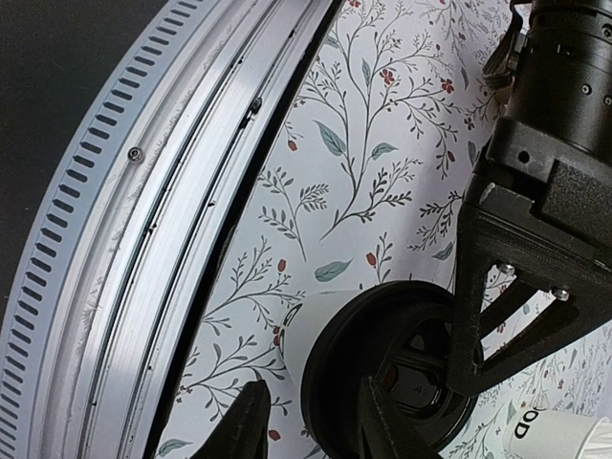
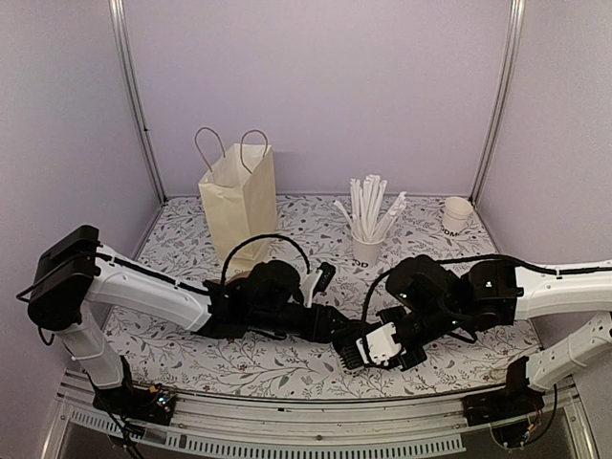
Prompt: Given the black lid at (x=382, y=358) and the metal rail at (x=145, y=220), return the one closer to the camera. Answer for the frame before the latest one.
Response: The black lid.

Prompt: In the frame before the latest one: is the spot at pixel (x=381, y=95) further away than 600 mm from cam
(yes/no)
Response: No.

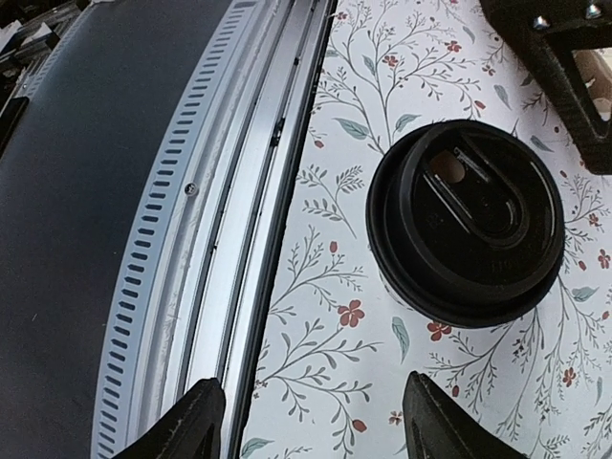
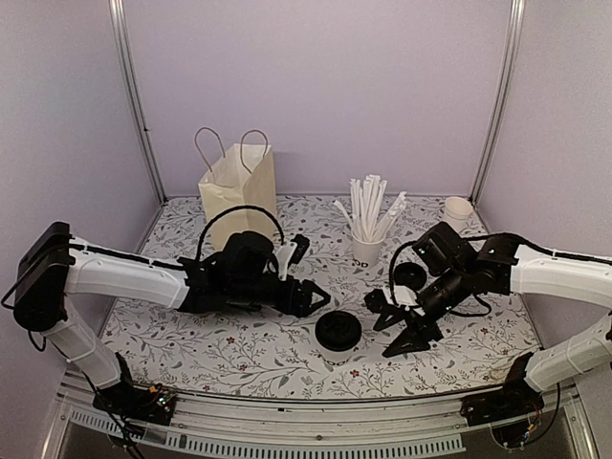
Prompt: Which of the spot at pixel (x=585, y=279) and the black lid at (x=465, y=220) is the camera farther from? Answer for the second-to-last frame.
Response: The spot at pixel (x=585, y=279).

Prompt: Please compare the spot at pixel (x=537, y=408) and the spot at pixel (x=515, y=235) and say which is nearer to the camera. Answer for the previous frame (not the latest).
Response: The spot at pixel (x=515, y=235).

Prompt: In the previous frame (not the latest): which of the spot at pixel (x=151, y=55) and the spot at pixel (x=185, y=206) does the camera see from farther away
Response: The spot at pixel (x=151, y=55).

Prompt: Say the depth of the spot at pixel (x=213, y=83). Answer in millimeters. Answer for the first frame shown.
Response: 221 mm.

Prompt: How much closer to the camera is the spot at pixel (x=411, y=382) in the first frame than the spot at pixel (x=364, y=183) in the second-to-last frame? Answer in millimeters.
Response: 127 mm.

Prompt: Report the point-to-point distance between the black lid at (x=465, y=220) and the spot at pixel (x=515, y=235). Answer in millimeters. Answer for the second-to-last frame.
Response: 21 mm.

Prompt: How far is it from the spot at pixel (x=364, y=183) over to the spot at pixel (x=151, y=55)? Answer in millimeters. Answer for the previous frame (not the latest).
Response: 314 mm.

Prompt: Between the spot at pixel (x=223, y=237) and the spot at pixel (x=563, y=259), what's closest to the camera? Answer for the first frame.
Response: The spot at pixel (x=563, y=259).

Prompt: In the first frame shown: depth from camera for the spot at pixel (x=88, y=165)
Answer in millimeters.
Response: 187 mm.

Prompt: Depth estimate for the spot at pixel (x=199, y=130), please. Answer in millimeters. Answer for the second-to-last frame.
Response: 283 mm.

